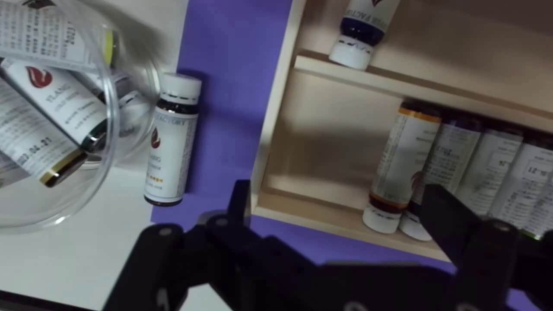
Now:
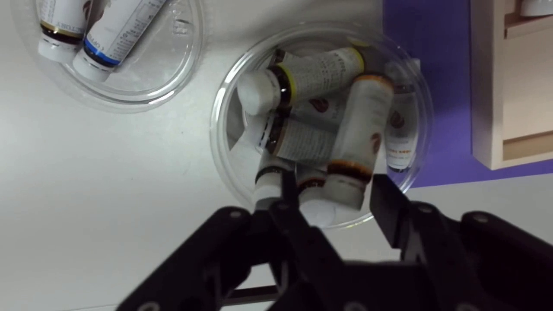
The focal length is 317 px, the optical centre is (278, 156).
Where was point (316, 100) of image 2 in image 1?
[36, 70]
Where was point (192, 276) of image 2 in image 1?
on the gripper
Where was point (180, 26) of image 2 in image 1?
out of view
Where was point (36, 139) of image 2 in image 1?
out of view
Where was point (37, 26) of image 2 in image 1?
out of view
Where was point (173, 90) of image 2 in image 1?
out of view
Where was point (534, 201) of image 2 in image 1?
hidden
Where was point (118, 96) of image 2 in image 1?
out of view
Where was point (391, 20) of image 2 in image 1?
[192, 31]
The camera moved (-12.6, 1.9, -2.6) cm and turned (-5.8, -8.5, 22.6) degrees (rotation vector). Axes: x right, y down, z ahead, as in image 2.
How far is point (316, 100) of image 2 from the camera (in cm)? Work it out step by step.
Same point in image 1: (36, 70)
Lens distortion: small
Without the rotation = (36, 70) rotated by (5.8, 8.5, -22.6) degrees = (81, 130)
Shift in x = 81 − 316 = -235 px
Pixels from centre = 81 − 278 = -197 px
Depth = (focal length × move right − pixels from centre × move ahead) ÷ shift = (317 × (-12.6) − (-197) × (-2.6)) ÷ (-235) = (-3994.2 − 512.2) ÷ (-235) = -4506.4 ÷ (-235) = 19.2 cm
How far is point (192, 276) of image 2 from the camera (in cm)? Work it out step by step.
Same point in image 1: it moves with the camera, so can't triangulate
Depth ≈ 8.7 cm
